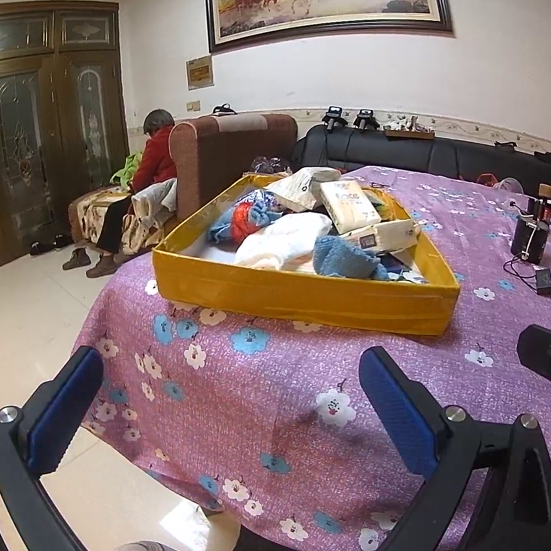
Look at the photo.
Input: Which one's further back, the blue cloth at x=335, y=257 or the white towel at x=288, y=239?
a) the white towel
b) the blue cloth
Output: a
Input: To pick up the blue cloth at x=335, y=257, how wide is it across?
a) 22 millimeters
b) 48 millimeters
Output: a
